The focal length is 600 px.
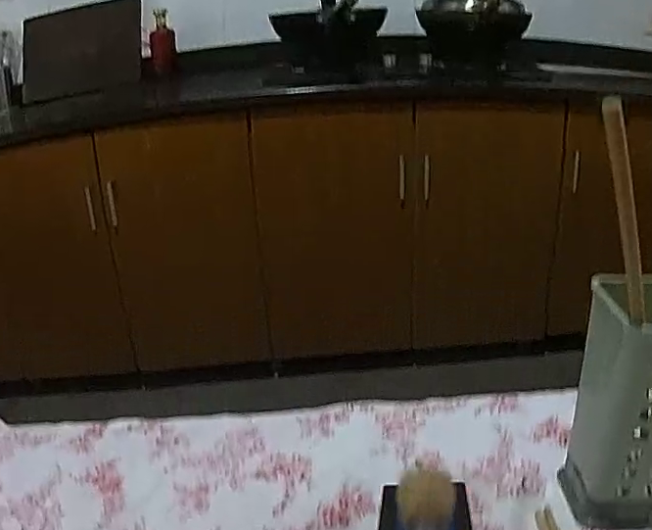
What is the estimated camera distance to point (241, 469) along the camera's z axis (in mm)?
395

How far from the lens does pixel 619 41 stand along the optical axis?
1.807 metres

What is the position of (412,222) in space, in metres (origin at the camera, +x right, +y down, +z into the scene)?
(0.211, -0.105, 1.470)

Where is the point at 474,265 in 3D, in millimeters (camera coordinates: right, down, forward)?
(380, -1, 1519)

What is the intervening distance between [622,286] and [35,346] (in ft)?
5.331

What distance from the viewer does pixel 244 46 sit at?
1.816 meters

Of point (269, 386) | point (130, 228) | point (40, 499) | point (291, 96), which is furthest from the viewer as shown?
point (269, 386)

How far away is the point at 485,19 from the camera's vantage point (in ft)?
4.767

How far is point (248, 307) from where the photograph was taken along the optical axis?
1.548 meters

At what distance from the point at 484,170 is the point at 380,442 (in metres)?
1.125

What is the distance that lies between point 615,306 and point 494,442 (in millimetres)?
161

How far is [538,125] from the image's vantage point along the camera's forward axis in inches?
54.19

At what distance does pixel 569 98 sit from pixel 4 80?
1728 mm

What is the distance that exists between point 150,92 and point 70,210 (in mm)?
383

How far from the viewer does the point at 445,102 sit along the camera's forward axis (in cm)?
135.6

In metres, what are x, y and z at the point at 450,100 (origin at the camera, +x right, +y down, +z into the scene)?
(0.279, -0.391, 1.355)

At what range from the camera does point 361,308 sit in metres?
1.562

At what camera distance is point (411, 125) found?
137.7 centimetres

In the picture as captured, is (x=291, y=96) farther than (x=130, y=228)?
No

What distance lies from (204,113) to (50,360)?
32.43 inches

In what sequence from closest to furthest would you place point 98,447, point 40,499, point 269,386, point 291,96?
point 40,499
point 98,447
point 291,96
point 269,386

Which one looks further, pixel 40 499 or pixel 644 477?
pixel 40 499

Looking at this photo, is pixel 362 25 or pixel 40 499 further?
pixel 362 25
